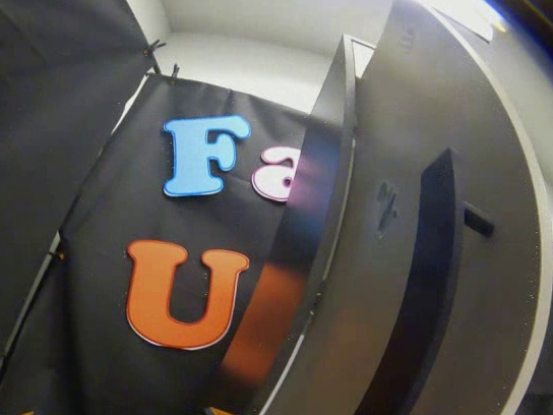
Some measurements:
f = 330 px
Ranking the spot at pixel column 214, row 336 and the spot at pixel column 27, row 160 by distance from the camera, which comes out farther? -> the spot at pixel column 214, row 336
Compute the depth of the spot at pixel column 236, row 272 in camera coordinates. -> ~0.85 metres
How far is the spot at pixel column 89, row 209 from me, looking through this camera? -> ~0.80 metres
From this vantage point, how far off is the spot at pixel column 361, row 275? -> ~0.28 metres
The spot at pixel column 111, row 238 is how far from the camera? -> ~0.78 metres
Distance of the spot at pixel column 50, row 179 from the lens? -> ~0.66 metres
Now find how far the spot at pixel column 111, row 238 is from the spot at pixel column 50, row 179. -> ~0.25 metres
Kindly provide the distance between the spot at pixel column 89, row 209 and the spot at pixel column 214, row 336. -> ~0.53 metres
